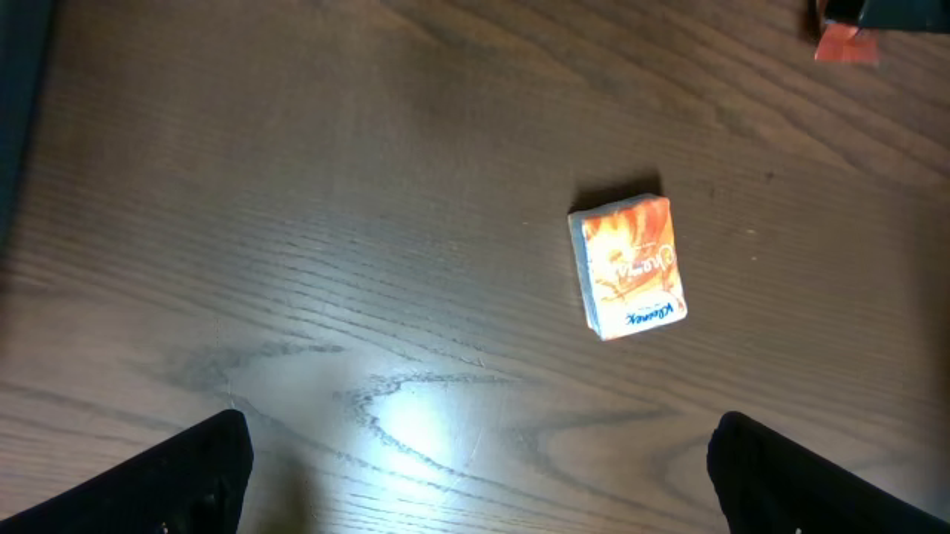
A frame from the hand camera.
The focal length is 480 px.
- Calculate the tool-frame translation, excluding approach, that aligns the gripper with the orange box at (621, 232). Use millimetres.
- Go 78 mm right and 25 mm down.
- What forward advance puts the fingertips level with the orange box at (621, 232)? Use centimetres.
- About 17.3 cm along the axis.
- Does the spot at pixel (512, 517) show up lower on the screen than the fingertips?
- Yes.
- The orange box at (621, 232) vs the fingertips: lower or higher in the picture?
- The orange box at (621, 232) is higher in the picture.
